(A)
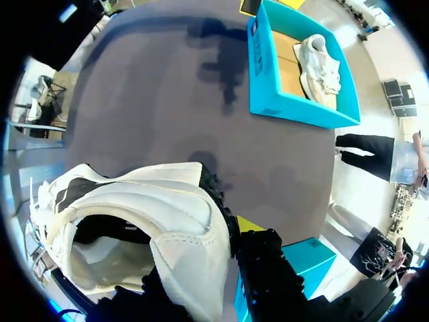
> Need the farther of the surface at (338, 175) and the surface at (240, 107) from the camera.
surface at (338, 175)
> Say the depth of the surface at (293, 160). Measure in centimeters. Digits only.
36.4
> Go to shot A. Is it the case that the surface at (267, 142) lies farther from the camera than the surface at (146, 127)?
yes
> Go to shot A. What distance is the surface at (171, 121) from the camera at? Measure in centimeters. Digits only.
31.0
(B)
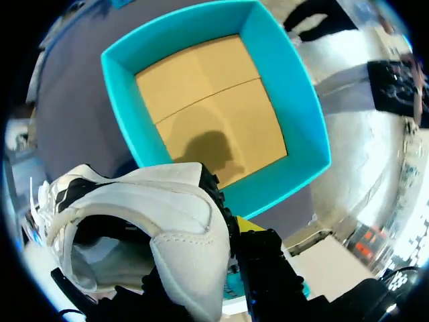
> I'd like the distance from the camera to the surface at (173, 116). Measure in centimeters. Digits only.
28.4
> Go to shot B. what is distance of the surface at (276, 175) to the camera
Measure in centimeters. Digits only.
28.3
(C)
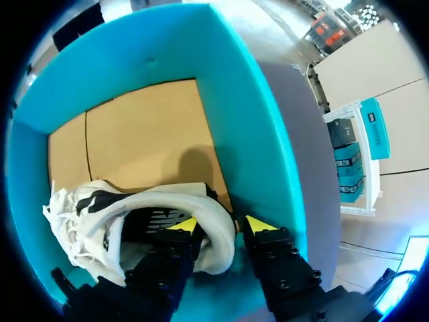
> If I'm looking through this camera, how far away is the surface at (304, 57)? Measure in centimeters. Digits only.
160.7
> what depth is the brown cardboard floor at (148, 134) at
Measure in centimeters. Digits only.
18.0
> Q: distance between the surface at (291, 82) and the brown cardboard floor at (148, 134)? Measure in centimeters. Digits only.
34.2
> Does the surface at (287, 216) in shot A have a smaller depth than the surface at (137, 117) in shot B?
no
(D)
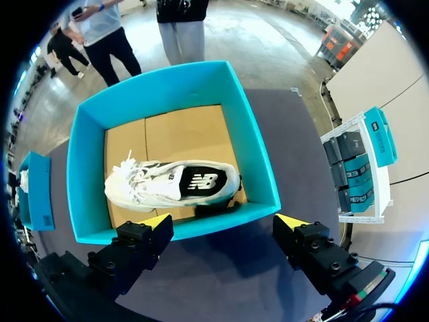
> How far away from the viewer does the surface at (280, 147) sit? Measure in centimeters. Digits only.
36.8
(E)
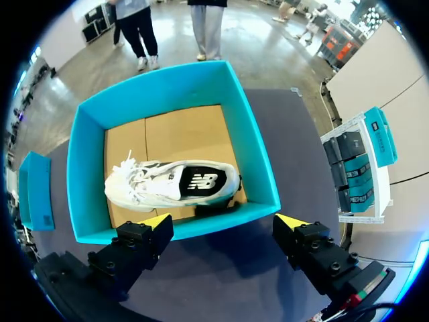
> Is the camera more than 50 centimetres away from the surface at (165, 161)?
no
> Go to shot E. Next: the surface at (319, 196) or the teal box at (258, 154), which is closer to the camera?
teal box at (258, 154)
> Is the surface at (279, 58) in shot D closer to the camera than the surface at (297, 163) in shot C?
no
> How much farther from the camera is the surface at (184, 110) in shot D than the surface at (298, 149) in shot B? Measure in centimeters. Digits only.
5.0
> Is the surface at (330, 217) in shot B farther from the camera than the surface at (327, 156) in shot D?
yes
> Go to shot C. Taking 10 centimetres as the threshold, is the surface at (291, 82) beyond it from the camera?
yes
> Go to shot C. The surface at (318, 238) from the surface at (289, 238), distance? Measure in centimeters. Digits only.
30.4
